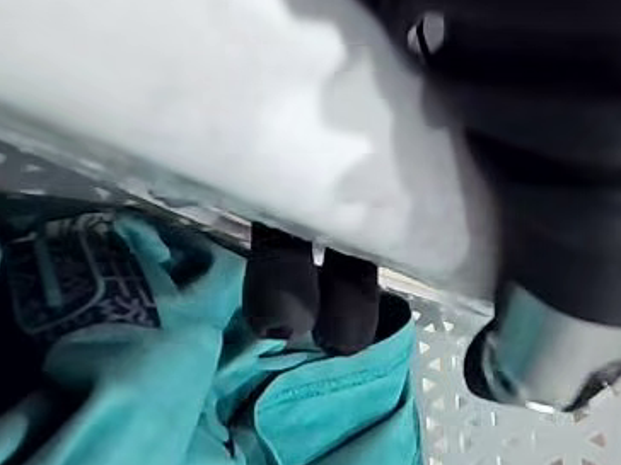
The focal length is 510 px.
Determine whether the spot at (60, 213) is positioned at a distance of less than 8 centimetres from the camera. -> Nope.
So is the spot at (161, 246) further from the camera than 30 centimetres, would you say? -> Nope.
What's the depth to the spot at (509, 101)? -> 5.8 centimetres.
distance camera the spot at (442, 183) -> 7.8 centimetres.
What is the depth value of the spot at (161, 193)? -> 8.6 centimetres.
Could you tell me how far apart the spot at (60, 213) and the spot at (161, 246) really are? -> 2.8 centimetres.
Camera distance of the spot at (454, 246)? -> 8.7 centimetres.
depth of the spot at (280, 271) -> 10.6 centimetres.
